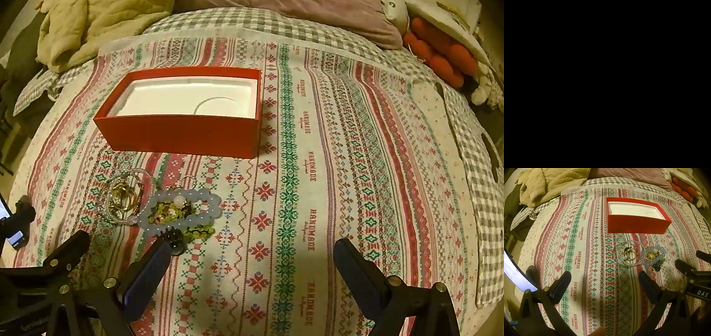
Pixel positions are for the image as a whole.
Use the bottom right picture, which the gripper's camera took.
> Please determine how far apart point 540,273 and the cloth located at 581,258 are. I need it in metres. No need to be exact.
0.14 metres
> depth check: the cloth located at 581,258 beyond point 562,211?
No
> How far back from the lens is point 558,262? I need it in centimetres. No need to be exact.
17 centimetres
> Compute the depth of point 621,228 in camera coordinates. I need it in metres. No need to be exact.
0.18 metres
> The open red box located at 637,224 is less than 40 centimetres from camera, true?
Yes
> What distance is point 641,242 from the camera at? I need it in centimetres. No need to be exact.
18 centimetres
